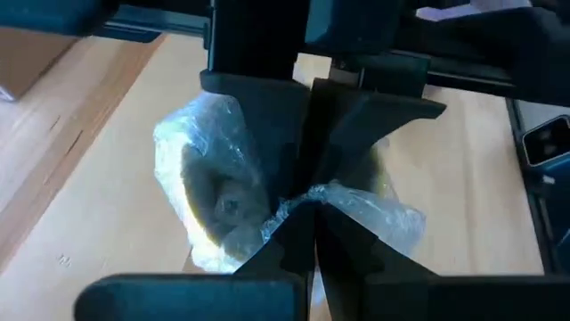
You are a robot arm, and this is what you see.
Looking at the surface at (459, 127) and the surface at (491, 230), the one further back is the surface at (459, 127).
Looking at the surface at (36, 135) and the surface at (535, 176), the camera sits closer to the surface at (36, 135).
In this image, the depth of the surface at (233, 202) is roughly 12.3 centimetres.
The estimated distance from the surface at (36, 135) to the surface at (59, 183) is 4.0 centimetres.
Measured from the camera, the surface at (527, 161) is 29.4 centimetres away.
